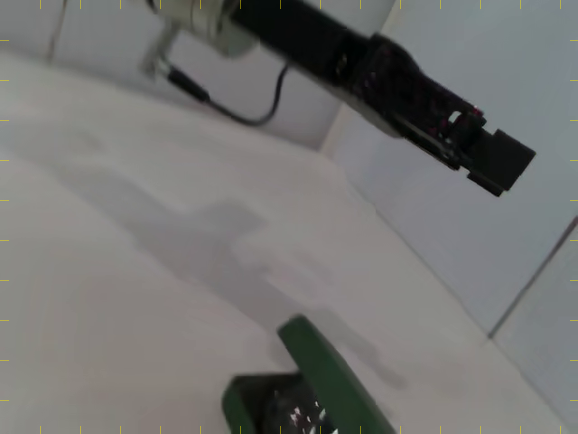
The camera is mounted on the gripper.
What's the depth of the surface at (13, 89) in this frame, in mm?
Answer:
Approximately 454 millimetres.
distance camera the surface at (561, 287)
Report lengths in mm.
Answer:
Roughly 439 millimetres from the viewpoint.
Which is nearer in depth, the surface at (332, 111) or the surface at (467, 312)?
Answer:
Looks like the surface at (467, 312).
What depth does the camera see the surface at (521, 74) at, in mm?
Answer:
The depth is 500 millimetres.
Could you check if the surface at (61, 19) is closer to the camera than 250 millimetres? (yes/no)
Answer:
No.
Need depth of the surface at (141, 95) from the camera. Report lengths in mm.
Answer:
About 572 millimetres.
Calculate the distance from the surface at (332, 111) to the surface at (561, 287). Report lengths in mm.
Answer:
The distance is about 353 millimetres.
